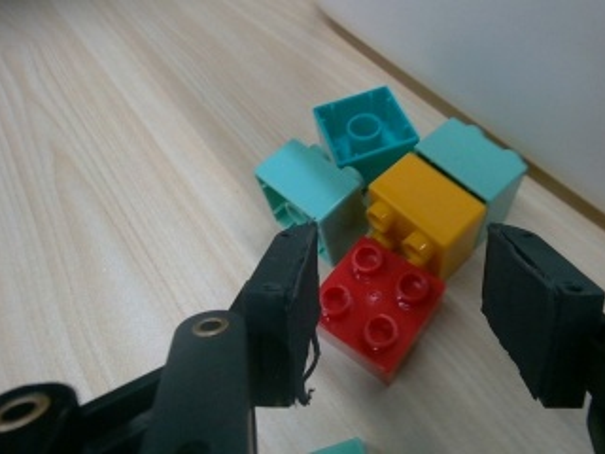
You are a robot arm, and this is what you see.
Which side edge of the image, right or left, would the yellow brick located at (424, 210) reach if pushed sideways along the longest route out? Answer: left
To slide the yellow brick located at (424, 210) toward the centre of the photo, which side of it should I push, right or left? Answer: right
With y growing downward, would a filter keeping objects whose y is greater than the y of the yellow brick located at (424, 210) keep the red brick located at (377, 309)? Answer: yes
